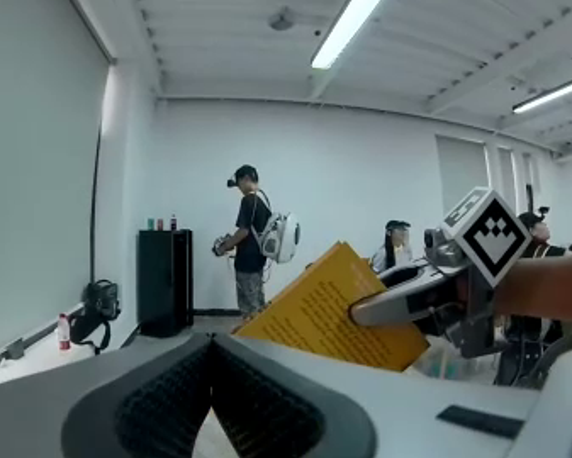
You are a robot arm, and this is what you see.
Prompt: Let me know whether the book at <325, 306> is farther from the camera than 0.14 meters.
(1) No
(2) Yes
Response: 2

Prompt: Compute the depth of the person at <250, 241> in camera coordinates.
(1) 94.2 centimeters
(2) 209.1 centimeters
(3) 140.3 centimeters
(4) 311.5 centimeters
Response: 2

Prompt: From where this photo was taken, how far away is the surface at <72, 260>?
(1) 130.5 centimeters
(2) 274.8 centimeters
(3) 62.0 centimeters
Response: 1

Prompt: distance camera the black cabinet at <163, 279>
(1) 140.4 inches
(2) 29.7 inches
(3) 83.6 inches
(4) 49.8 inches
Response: 3

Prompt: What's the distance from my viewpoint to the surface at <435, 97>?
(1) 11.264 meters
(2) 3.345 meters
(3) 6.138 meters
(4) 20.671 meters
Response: 2

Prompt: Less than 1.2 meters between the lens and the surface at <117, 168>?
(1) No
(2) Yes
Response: 1

